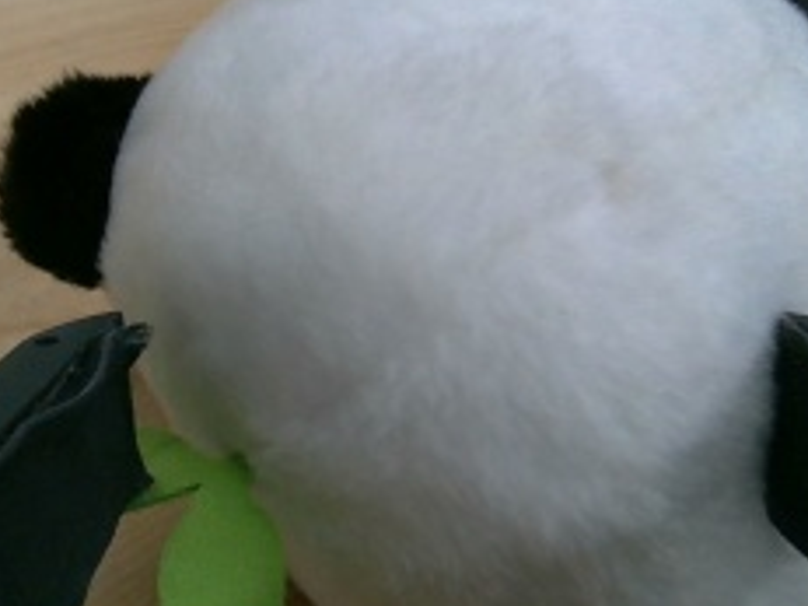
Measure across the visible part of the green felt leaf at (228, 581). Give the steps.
Physical size ~ 2.0 cm
Edge pixels: (159, 603), (280, 566)
Size in pixels = sqrt((280 - 159)**2 + (603 - 566)**2) = 127 px
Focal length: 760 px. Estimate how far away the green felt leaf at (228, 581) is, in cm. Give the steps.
Distance from the camera = focal length * physical size / size in pixels = 760 * 2.0 / 127 = 12.0 cm
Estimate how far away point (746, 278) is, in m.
0.097
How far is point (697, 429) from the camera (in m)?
0.096
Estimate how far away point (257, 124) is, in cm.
10.8
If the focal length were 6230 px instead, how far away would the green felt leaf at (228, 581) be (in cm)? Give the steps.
Distance from the camera = focal length * physical size / size in pixels = 6230 * 2.0 / 127 = 98.1 cm
